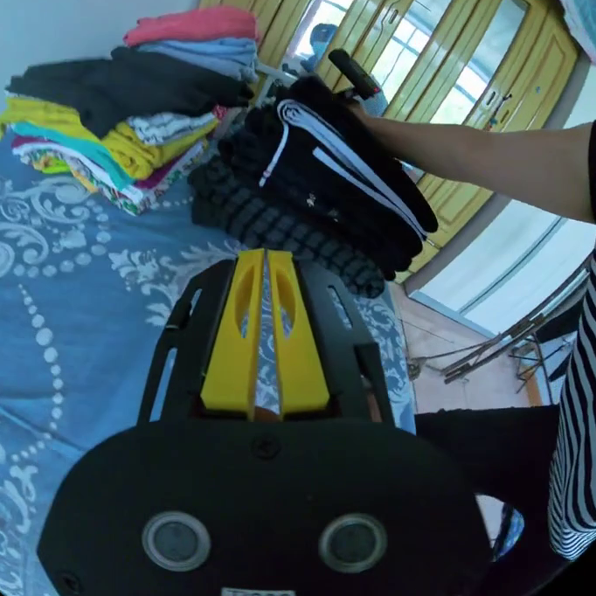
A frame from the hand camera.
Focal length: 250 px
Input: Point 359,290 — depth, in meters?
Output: 0.487m.
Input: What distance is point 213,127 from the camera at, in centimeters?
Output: 48.7cm.
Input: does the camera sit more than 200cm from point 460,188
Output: No.
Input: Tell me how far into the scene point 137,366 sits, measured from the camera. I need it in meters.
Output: 0.241m.
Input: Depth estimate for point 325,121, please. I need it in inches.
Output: 12.1in.
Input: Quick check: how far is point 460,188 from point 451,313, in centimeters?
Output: 117.6cm.
